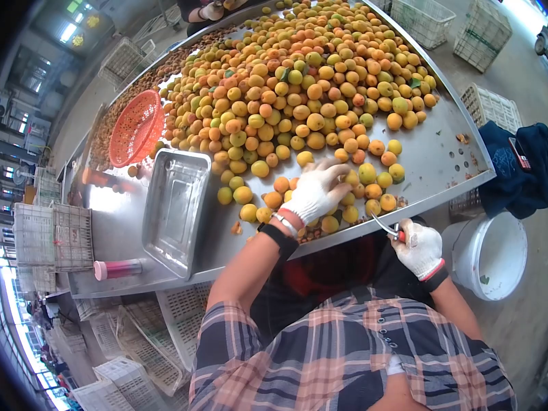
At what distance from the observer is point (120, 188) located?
722 mm

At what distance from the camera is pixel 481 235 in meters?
0.383

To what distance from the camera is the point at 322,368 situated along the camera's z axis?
177 mm

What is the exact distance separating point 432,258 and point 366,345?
0.761 feet

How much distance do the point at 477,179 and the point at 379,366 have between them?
1.589 feet

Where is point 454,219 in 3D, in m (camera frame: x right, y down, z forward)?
(0.752, 0.059, 0.637)

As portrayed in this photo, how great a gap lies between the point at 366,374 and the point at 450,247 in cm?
66.4

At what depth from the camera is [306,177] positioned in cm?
40.8

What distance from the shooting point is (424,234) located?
31.3cm

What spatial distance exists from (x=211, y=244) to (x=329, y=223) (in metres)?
0.368

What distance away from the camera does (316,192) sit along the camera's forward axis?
383 mm

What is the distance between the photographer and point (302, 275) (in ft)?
2.377

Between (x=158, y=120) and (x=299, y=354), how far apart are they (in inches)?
31.06

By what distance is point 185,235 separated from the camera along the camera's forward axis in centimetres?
58.2

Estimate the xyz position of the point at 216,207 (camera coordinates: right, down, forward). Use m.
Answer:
(-0.171, 0.004, 0.604)

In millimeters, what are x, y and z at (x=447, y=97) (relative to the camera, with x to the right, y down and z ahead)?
(502, -324, 394)

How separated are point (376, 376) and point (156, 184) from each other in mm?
726

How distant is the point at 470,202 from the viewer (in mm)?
525
